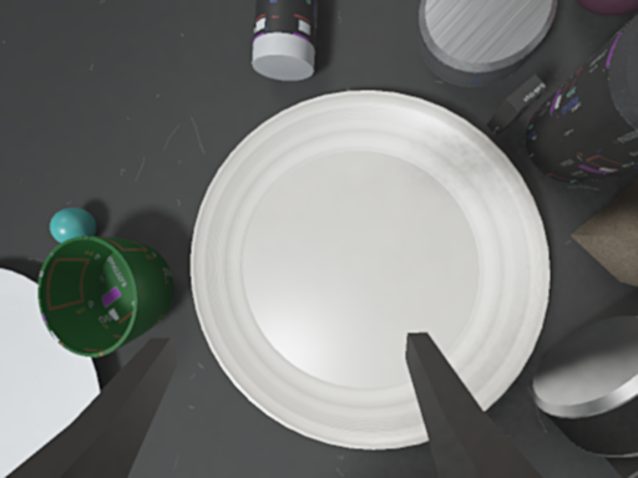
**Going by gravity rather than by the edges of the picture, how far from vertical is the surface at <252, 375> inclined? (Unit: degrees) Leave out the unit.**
68

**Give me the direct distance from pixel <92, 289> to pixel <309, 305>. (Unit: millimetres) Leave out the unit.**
216

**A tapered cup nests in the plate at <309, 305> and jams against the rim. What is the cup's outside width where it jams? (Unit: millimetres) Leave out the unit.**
271

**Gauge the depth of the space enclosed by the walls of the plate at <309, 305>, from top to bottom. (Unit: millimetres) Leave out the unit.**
15

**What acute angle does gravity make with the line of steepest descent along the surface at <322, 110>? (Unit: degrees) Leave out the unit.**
64

